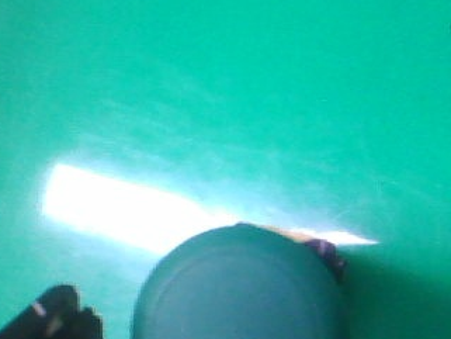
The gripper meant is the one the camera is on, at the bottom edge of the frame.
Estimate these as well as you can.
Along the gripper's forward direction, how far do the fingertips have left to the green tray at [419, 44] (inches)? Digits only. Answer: 4.0
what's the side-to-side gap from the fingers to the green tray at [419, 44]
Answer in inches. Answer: right 1.6
